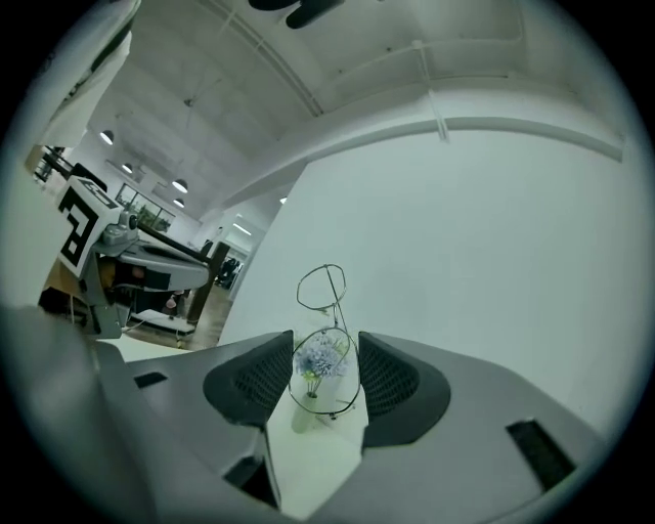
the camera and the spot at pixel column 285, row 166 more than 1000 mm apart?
yes

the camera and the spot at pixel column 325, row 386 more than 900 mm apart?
no

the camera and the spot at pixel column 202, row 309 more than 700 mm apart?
yes

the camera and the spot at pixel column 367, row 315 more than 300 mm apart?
yes

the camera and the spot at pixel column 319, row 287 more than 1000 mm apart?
no

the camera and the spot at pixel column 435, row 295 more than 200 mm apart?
yes

